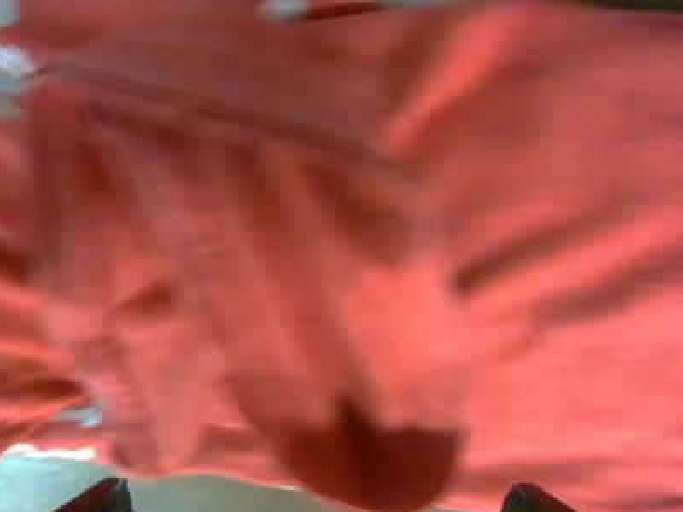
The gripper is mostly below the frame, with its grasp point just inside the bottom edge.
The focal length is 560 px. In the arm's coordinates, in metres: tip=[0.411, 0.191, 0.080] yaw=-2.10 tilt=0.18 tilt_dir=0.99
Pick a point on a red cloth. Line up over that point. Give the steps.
Red cloth: pixel (441, 335)
Going straight down, the gripper lands at: (366, 314)
Gap right in the image ≈ 0.022 m
Gap up in the image ≈ -0.004 m
Image right, in the arm's axes = (cos(yaw), sin(yaw)) = (cos(-2.10), sin(-2.10)) = (-0.505, -0.863)
Image up, in the arm's axes = (-sin(yaw), cos(yaw)) = (0.863, -0.505)
Move = gap right × image right + gap up × image up = 0.022 × (-0.505, -0.863) + (-0.004) × (0.863, -0.505) = (-0.015, -0.017) m
New position = tip + move = (0.411, 0.191) + (-0.015, -0.017) = (0.396, 0.174) m
Distance to move = √((-0.015)² + (-0.017)²) = 0.023 m
Lined up before moving (within 0.02 m)? 0.023 ≥ 0.02, so no
